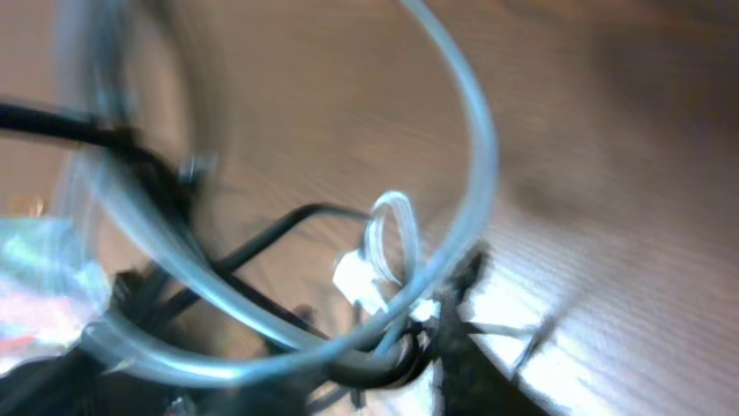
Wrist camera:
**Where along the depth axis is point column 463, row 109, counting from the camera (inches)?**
8.6 in, roughly.

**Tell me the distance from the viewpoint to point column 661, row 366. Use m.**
Maybe 0.160 m.

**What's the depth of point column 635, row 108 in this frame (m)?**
About 0.167 m.

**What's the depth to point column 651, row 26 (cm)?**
16.4 cm from the camera.

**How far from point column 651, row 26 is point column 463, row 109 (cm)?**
The distance is about 9.1 cm.

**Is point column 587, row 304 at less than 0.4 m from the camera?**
Yep.

